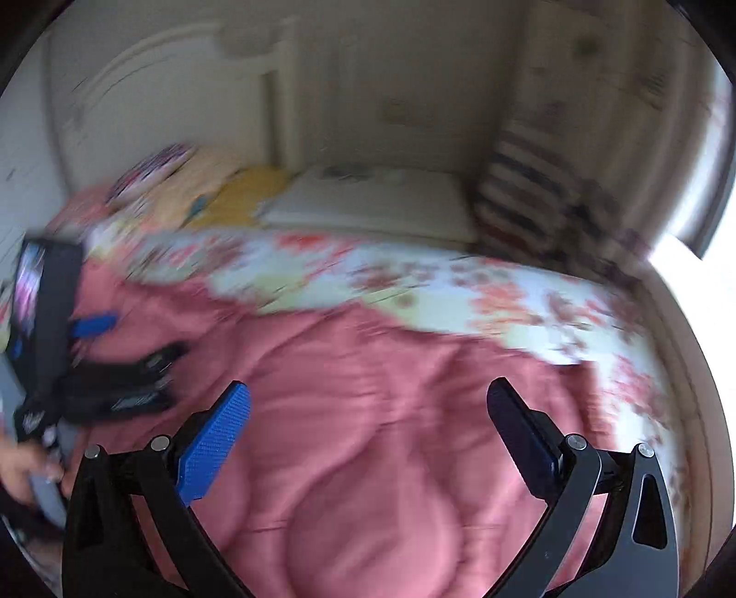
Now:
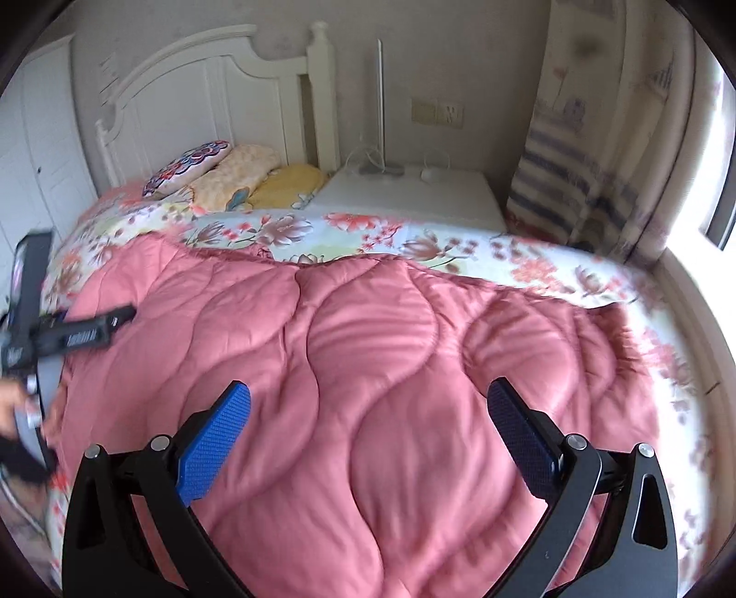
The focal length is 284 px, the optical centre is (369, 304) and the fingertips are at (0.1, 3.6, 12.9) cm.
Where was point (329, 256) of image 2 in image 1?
[272, 287]
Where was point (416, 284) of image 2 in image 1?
[363, 345]
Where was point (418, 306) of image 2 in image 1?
[364, 373]
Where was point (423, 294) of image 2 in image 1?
[370, 357]
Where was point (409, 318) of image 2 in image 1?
[353, 388]
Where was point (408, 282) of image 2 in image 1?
[353, 345]
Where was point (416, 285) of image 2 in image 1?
[362, 347]
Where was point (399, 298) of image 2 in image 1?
[341, 365]
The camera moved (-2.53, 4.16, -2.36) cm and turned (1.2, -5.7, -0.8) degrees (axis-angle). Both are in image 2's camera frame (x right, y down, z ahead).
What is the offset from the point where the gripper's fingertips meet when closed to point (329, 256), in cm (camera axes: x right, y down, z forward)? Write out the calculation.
Match in image 1: (272, 287)
Lens distortion: small
Corrected for the turn = (272, 287) rotated by (-1.2, 5.7, 0.8) degrees = (303, 292)
Parallax in y = 292 − 256 = 36 px
Pixels from centre = 292 − 304 = -12 px
Depth = (focal length × move down − pixels from centre × move ahead) ÷ parallax = (284 × 4.16 − (-12) × (-2.36)) ÷ 36 = (1181.44 − 28.32) ÷ 36 = 1153.12 ÷ 36 = 32.0 cm
Right of the camera = (x − centre x) × depth ÷ focal length = (329 − 369) × 32.0 ÷ 284 = -4.5 cm
Down from the camera = (y − centre y) × depth ÷ focal length = (256 − 304) × 32.0 ÷ 284 = -5.4 cm
From the fingertips = (right, down, depth) − fingertips = (-4.5, -5.4, 32.0) − (0.1, 3.6, 12.9) = (-4.6, -9.0, 19.1) cm
Between the fingers? no
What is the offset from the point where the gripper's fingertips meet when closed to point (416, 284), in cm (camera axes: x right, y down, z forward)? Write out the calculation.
Match in image 1: (363, 345)
Lens distortion: small
Corrected for the turn = (363, 345) rotated by (-1.2, 5.7, 0.8) degrees = (391, 351)
Parallax in y = 351 − 284 = 67 px
Pixels from centre = 351 − 304 = 47 px
Depth = (focal length × move down − pixels from centre × move ahead) ÷ parallax = (284 × 4.16 − 47 × (-2.36)) ÷ 67 = (1181.44 − (-110.92)) ÷ 67 = 1292.36 ÷ 67 = 19.3 cm
Right of the camera = (x − centre x) × depth ÷ focal length = (416 − 369) × 19.3 ÷ 284 = 3.2 cm
Down from the camera = (y − centre y) × depth ÷ focal length = (284 − 304) × 19.3 ÷ 284 = -1.4 cm
From the fingertips = (right, down, depth) − fingertips = (3.2, -1.4, 19.3) − (0.1, 3.6, 12.9) = (3.1, -5.0, 6.4) cm
Between the fingers? no
